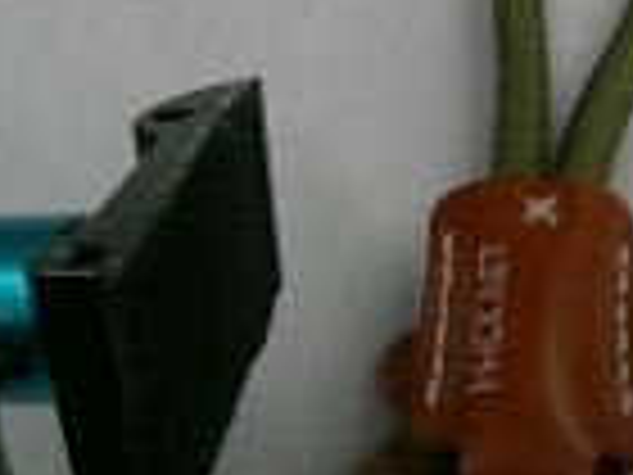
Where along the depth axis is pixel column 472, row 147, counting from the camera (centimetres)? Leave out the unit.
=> 12.6
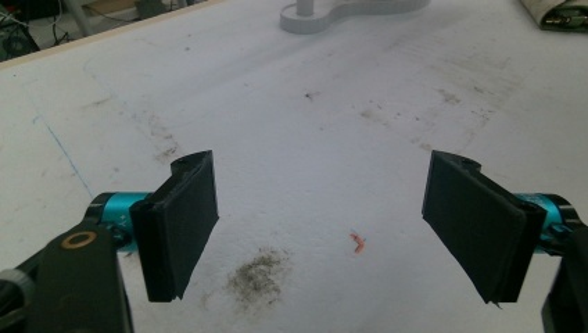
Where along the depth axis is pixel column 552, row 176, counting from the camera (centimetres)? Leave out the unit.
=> 19.0
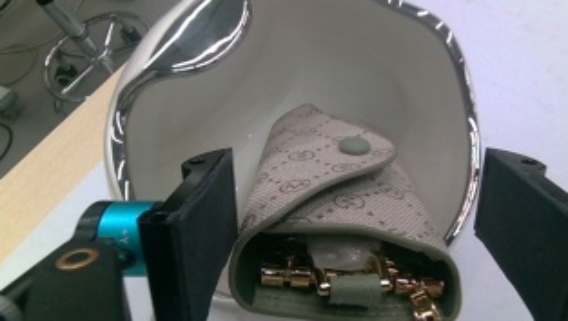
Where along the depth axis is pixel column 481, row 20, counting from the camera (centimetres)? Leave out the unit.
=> 25.6
